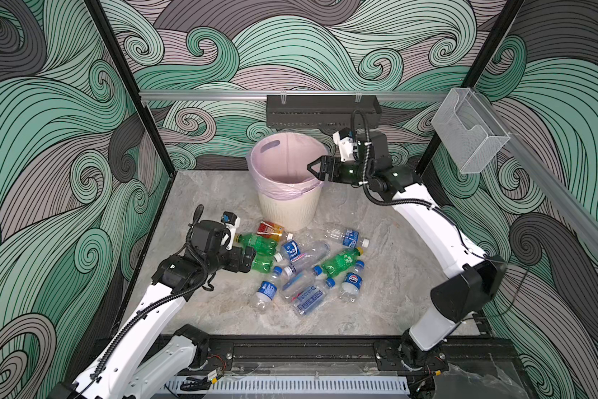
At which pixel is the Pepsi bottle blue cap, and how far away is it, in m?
(352, 282), 0.832 m
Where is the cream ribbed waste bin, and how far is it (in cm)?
(300, 214), 93.1 cm
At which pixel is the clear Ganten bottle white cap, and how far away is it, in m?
(305, 251), 0.923 m
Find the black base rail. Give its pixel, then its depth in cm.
(462, 353), 76.5 cm
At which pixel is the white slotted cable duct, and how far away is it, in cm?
(388, 384), 70.7 cm
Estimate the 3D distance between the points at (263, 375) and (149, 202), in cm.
77.6
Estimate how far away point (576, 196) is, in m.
0.60
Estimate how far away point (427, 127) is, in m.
1.09
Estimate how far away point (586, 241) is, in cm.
55.5
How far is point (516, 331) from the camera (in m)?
0.77
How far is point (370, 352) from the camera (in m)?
0.77
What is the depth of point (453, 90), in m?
0.89
